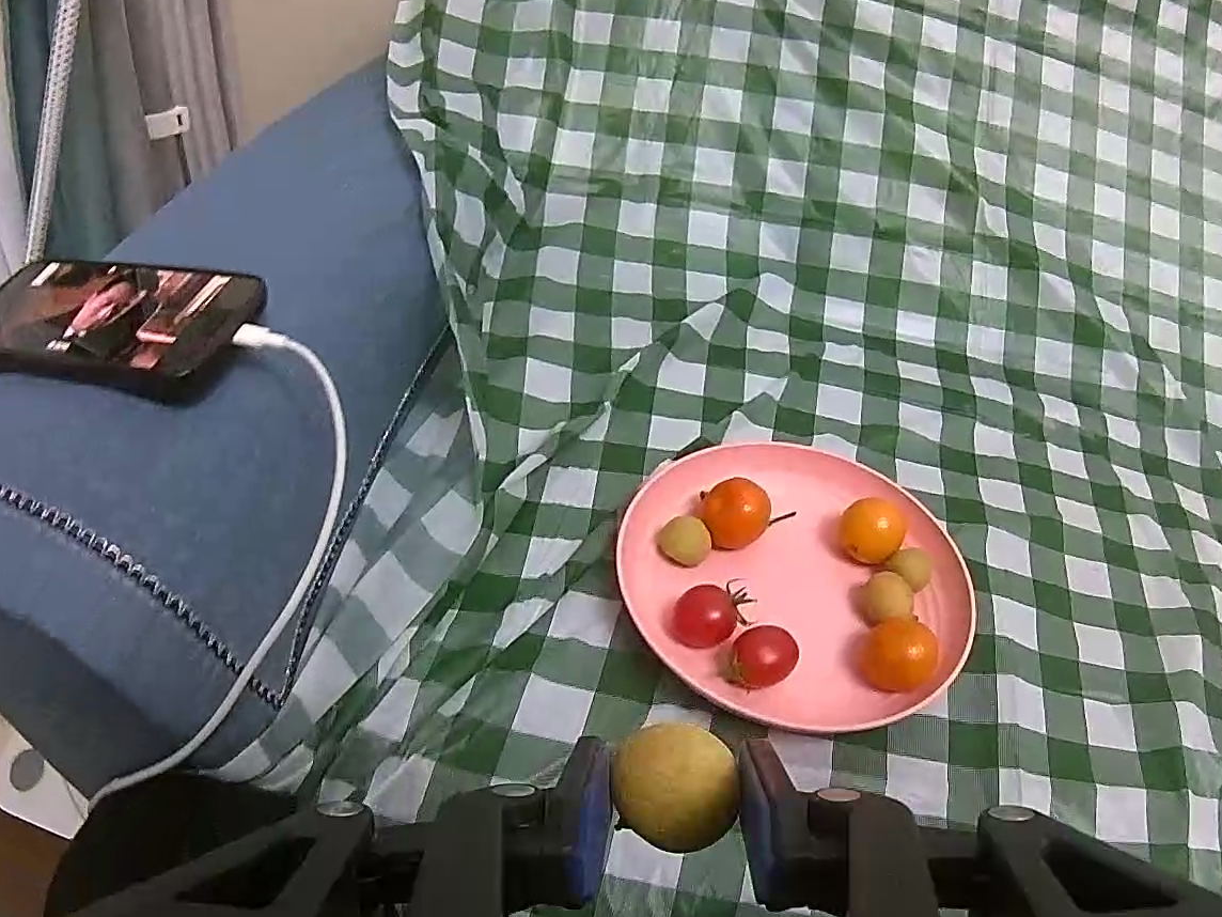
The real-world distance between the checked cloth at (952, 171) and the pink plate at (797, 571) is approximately 415mm.
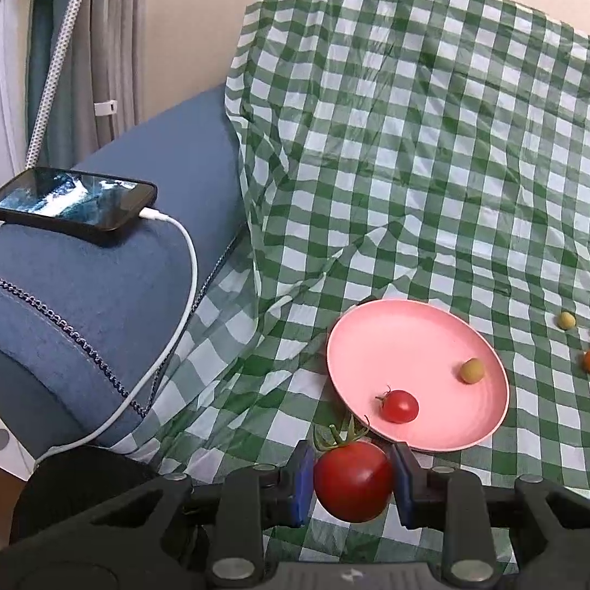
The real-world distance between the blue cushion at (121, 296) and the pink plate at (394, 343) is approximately 294mm.
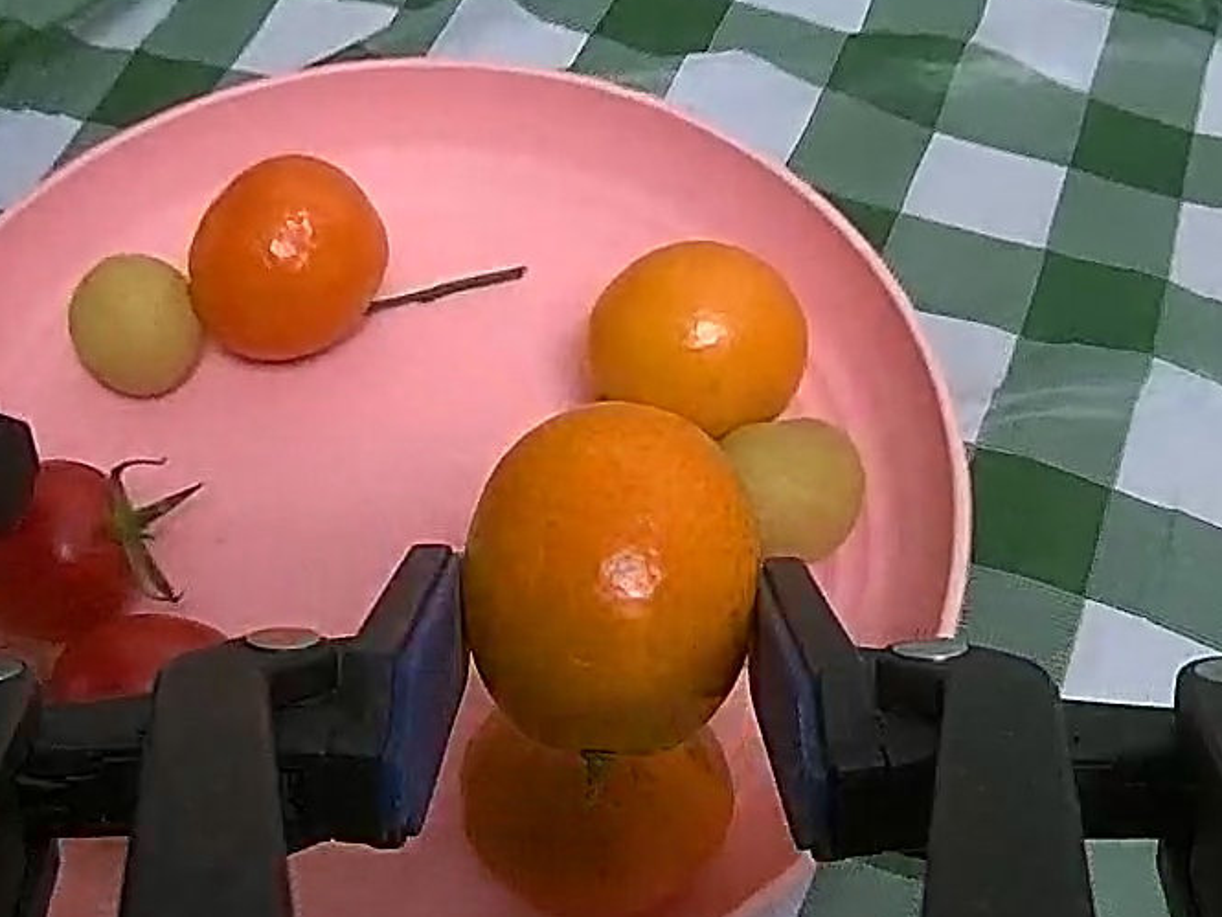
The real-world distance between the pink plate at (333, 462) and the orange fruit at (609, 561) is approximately 130mm.
